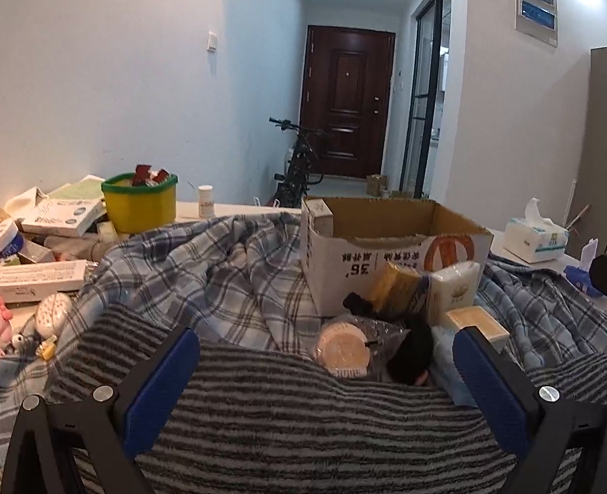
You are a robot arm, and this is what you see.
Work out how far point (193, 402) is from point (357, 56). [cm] That's roughly 437.4 centimetres.
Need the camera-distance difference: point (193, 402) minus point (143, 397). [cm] by 10.2 centimetres
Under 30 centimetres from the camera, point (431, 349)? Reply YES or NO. YES
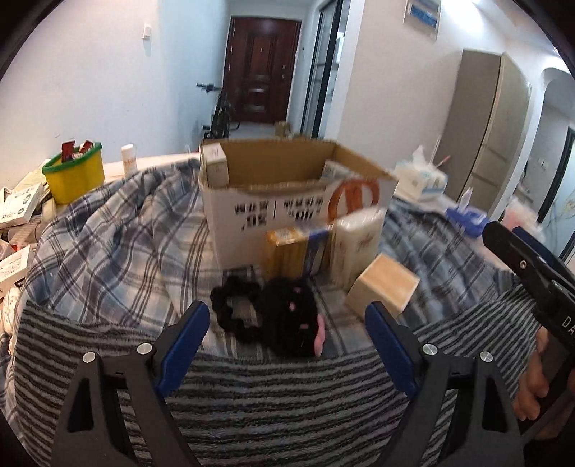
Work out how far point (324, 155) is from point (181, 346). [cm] That's roughly 31.8 centimetres.
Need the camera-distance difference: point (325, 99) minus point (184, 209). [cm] by 176.9 centimetres
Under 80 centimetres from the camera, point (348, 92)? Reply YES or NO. NO
